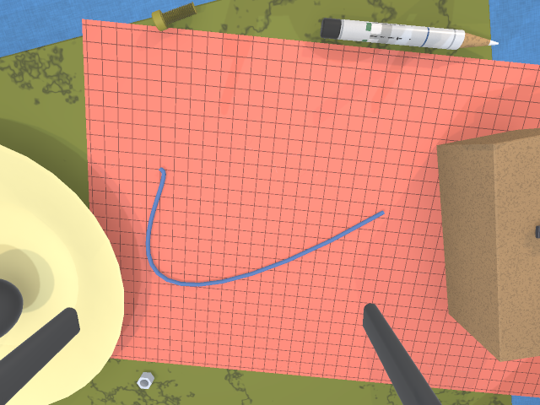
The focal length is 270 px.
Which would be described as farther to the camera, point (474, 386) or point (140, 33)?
point (474, 386)

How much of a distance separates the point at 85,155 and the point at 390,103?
256mm

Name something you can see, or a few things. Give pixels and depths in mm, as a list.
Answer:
- bolt [172,16]: 195 mm
- nut [143,382]: 266 mm
- marker [400,35]: 193 mm
- box [494,239]: 176 mm

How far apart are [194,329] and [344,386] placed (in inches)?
6.34

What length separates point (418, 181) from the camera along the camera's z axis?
22.5 centimetres

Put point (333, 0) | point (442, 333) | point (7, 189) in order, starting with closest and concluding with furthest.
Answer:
point (333, 0), point (7, 189), point (442, 333)

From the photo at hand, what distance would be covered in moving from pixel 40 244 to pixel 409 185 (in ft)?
1.078

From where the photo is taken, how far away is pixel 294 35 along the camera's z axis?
0.205 m

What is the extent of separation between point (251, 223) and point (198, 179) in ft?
0.193

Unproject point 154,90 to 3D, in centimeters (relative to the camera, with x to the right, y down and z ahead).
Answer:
(-9.3, -9.0, 21.4)

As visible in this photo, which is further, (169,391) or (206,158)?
(169,391)

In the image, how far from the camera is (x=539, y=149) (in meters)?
0.162

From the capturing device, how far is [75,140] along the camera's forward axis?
22.3 centimetres

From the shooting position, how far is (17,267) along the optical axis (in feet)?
0.792

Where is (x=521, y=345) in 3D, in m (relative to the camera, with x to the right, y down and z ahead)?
(0.178, 0.102, 0.188)

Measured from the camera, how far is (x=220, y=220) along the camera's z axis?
0.769 feet

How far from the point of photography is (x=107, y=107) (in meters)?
0.217

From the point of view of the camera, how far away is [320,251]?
239mm
